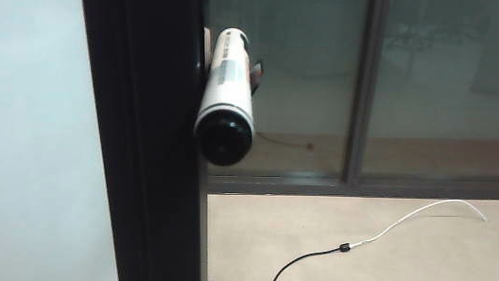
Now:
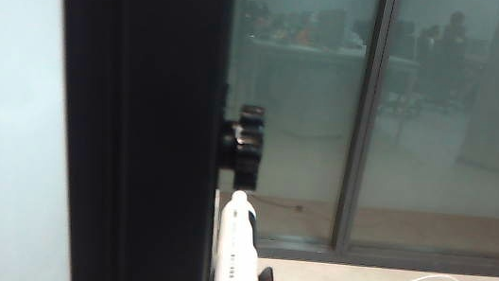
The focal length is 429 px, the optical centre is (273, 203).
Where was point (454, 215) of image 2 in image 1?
[465, 140]
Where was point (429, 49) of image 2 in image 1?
out of view
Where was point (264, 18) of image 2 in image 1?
out of view
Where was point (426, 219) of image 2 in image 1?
[437, 146]
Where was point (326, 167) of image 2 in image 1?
[334, 100]
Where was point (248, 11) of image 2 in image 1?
out of view
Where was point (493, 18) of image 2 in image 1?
out of view
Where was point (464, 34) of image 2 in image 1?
out of view
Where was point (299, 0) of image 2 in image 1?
out of view
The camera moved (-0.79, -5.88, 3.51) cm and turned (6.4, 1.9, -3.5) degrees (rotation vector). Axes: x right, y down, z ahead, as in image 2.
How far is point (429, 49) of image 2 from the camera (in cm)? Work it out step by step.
Same point in image 1: out of view, so can't triangulate
Estimated depth ≈ 148.2 cm
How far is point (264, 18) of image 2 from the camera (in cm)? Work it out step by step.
Same point in image 1: out of view, so can't triangulate
Estimated depth ≈ 142.3 cm
